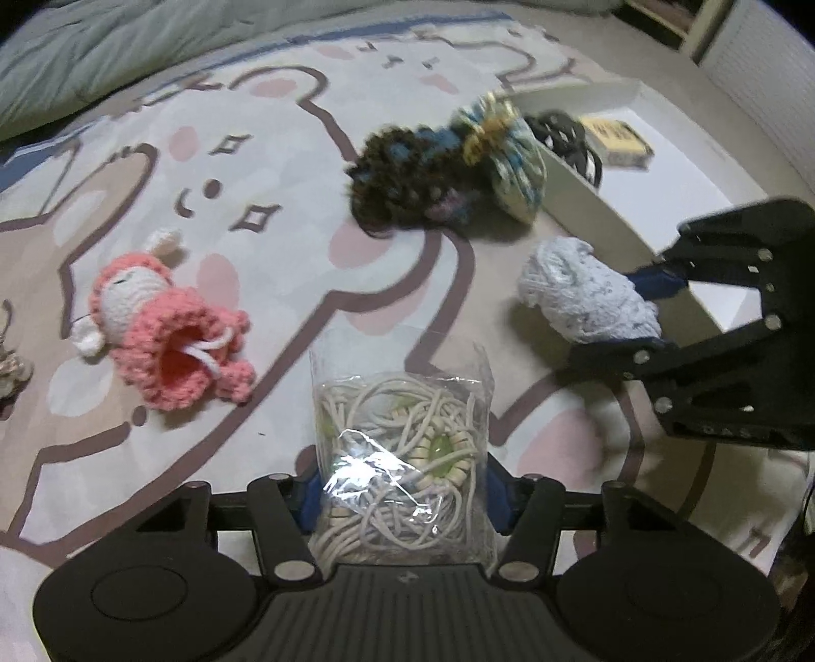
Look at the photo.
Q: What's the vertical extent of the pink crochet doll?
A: 55 mm
